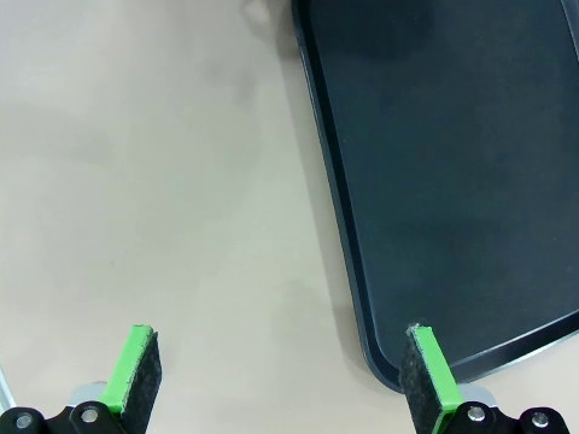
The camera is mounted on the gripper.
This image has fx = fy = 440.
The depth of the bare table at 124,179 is 279 mm.
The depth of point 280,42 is 283 mm.
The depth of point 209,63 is 279 mm.
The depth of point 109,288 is 284 mm.
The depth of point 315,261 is 300 mm.
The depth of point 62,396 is 287 mm.
